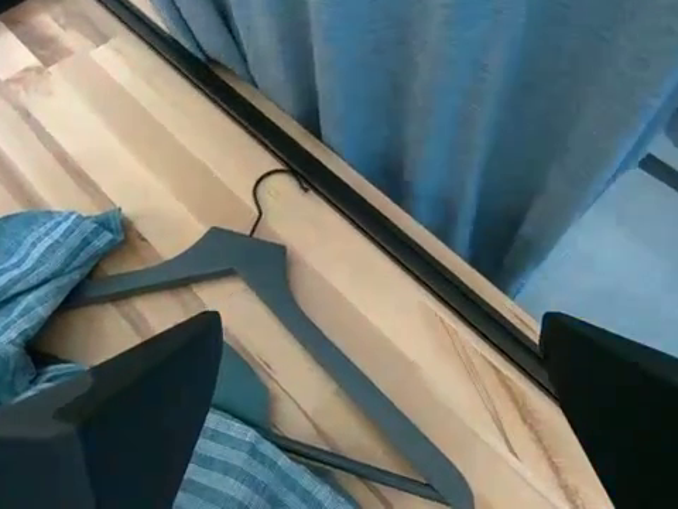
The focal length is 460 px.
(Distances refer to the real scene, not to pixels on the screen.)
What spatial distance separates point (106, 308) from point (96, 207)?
10.5cm

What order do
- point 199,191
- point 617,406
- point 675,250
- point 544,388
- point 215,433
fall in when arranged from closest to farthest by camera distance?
point 617,406 → point 215,433 → point 544,388 → point 199,191 → point 675,250

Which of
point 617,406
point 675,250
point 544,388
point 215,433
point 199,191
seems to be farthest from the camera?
point 675,250

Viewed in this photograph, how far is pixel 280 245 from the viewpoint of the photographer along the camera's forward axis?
0.408m

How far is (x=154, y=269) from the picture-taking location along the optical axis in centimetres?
40.2

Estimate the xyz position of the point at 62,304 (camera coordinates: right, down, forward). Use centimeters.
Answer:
(-23.4, 4.3, 38.7)

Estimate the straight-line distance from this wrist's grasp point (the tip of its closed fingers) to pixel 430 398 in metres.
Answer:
0.271

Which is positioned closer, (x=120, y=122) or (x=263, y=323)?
(x=263, y=323)

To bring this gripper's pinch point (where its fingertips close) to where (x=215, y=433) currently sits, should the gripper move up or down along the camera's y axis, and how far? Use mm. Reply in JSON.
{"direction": "down", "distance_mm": 97}

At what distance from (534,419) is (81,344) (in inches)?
14.52

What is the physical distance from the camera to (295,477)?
11.27 inches

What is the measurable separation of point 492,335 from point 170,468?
0.325 meters

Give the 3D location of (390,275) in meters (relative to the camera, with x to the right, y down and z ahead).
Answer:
(0.045, 0.018, 0.399)

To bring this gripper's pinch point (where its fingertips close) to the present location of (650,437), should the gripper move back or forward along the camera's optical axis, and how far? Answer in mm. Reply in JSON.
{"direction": "back", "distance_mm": 36}

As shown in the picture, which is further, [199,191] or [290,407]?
[199,191]

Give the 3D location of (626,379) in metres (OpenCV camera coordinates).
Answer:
(0.050, 0.022, 0.078)

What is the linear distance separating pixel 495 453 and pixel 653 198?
1.348 m

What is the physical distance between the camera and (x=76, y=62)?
1.665ft

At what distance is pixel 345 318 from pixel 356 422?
0.082 metres

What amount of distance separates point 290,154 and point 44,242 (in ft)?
0.731

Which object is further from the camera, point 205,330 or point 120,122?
point 120,122

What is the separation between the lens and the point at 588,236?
130.6 centimetres

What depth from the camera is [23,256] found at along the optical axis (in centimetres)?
36.3

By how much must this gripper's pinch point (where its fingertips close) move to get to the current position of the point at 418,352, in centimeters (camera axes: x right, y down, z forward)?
(5.3, 6.1, 26.1)

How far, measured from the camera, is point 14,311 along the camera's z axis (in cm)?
34.0

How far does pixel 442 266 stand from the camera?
39.2cm

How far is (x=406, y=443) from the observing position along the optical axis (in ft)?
1.075
